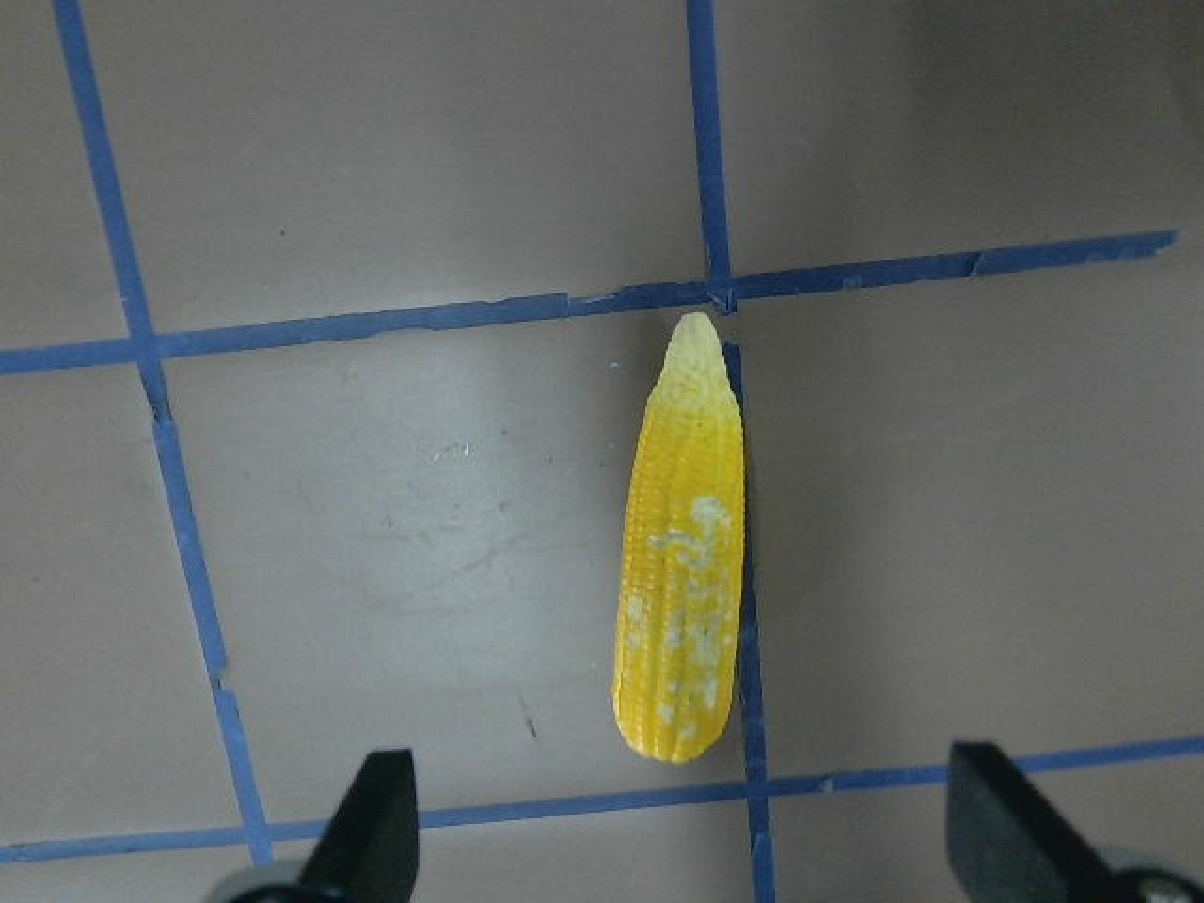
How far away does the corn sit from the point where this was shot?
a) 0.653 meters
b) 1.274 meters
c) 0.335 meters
c) 0.335 meters
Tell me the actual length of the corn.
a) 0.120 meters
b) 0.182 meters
b) 0.182 meters
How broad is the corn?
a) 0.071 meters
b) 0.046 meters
b) 0.046 meters
